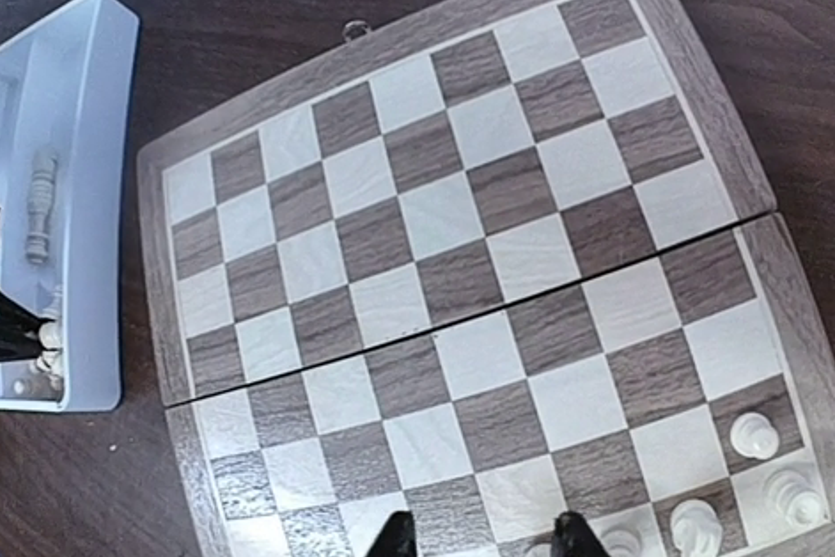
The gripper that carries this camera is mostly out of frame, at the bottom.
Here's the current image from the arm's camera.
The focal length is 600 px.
Input: depth from camera for the white plastic two-compartment tray located at x=54, y=86
[millimetres]
Output: 363 mm.
Input: Measure how far the checkered wooden board located at x=520, y=160 sits above or below the gripper's centerline in the wrist view. [millimetres]
Output: Up by 11 mm.
Input: Is the gripper more to the left than the white plastic two-compartment tray located at x=54, y=86 is?
Output: Nope.
Input: Need to align with the cream-white pawn located at x=697, y=529: what's my horizontal and vertical correction (millimetres)?
Output: Right by 69 mm and down by 69 mm.
Input: what's the side-to-side gap from the fingers to the checkered wooden board located at x=520, y=160
[millimetres]
Output: Right by 16 mm.
Input: Teleop check — nudging the hand 100 mm forward, would it still be short of the cream-white pawn located at x=697, y=529?
Output: Nope.
Input: How much does the wrist need to advance for the fingertips to be even with the checkered wooden board located at x=520, y=160 (millimetres)?
Output: 169 mm.
